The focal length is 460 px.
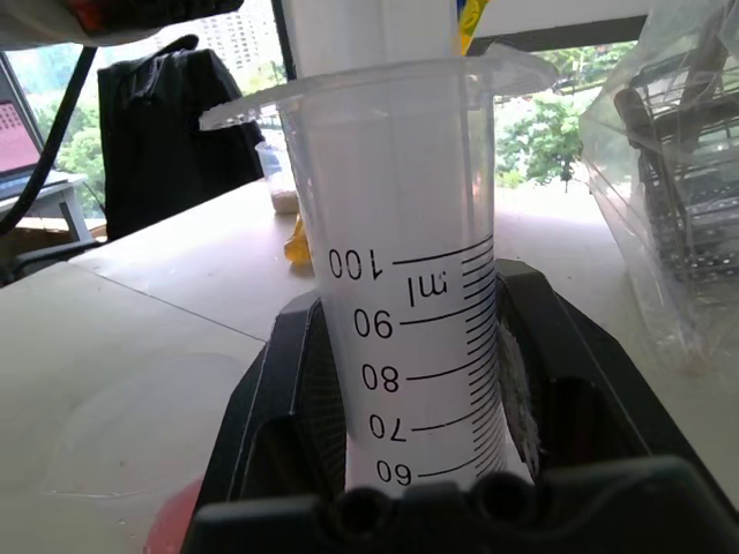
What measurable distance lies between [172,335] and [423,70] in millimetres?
384

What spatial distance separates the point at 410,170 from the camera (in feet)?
0.222

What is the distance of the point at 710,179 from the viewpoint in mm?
256

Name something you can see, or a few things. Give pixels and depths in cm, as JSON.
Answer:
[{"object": "syringe barrel", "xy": [415, 278], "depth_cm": 7.1}]

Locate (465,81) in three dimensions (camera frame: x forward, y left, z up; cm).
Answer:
(6.6, -1.5, 2.8)

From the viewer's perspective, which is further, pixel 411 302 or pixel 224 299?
pixel 224 299

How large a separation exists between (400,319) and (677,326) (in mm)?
302

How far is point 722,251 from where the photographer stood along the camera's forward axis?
0.270 m

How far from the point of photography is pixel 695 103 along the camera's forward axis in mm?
250

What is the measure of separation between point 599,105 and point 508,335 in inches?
10.99

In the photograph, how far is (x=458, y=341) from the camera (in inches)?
2.99

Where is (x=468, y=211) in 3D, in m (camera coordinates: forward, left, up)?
(0.072, -0.016, 0.010)

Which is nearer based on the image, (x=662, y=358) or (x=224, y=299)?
(x=662, y=358)

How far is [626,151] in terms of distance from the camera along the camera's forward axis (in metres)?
0.272

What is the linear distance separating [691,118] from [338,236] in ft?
0.877

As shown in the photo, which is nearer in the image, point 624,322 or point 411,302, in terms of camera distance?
point 411,302

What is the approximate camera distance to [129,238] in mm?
637

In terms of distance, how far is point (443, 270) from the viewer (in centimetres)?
7.1
